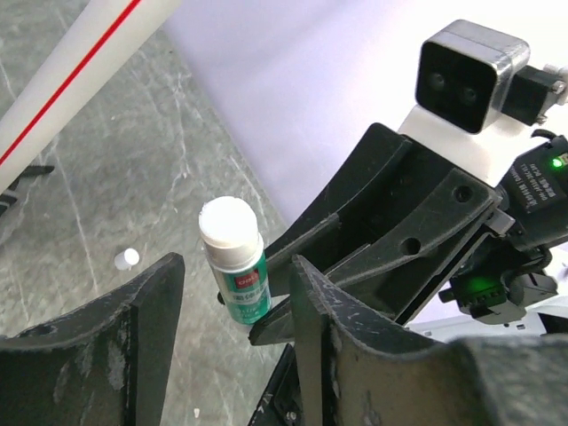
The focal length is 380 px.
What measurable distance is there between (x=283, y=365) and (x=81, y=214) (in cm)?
37.2

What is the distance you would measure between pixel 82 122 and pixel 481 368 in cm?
52.7

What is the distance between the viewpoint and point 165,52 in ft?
2.271

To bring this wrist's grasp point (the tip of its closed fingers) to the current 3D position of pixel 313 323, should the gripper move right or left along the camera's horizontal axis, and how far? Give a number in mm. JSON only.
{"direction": "right", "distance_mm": 26}

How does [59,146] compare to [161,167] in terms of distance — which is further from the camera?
[161,167]

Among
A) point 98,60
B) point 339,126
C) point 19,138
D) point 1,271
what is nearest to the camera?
point 98,60

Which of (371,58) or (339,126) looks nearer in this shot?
(371,58)

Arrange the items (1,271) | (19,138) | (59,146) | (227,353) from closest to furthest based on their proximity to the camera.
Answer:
(19,138), (1,271), (59,146), (227,353)

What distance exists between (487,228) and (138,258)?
35.7 centimetres

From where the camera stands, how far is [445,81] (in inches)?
7.64

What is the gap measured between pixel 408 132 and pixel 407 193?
0.123 ft

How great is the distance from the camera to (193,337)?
0.472 meters

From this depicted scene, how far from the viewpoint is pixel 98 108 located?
499 millimetres

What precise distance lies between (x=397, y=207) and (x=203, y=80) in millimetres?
691

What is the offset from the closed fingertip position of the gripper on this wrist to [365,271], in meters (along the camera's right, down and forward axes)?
(0.054, 0.007, 0.023)

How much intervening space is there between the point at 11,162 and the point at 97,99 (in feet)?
1.122

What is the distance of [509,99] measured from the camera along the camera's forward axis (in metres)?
0.188

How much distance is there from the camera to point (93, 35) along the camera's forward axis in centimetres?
14.8

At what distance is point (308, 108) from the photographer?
0.754 meters

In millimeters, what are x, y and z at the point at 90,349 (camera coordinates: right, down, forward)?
(-32, 23, 61)

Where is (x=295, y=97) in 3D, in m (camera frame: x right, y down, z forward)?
(0.020, -0.226, 0.754)

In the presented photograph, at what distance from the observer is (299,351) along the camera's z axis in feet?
0.386

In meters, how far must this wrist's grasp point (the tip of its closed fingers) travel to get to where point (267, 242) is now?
0.568

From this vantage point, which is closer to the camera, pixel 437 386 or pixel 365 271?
pixel 437 386

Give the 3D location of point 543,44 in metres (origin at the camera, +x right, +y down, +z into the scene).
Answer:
(0.120, -0.078, 0.188)

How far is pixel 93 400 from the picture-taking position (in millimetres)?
62

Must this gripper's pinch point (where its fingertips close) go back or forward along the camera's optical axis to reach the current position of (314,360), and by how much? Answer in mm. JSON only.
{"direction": "back", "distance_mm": 56}
